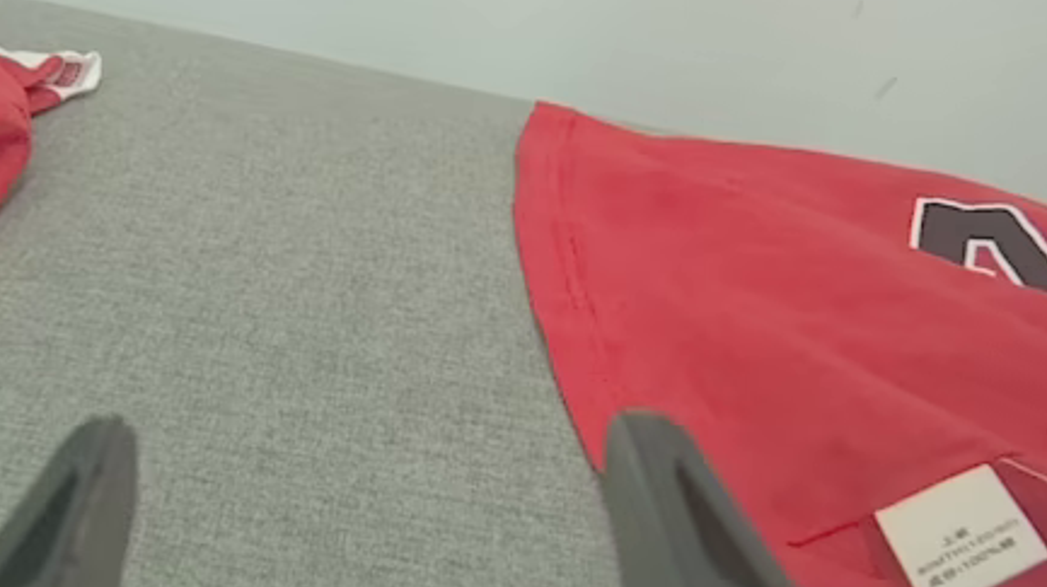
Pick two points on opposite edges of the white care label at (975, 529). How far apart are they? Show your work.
Physical size ≈ 2.5 cm
Endpoints: (903, 566), (1020, 507)
Size in the image = √((1020 − 903)² + (566 − 507)²) = 131 px
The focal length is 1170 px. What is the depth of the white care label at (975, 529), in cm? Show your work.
Distance from the camera = focal length × physical size / size in the image = 1170 × 2.5 / 131 = 22.3 cm
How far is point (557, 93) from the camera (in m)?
0.657
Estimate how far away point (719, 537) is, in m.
0.090
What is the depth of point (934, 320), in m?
0.296
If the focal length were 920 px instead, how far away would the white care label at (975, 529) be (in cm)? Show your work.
Distance from the camera = focal length × physical size / size in the image = 920 × 2.5 / 131 = 17.6 cm
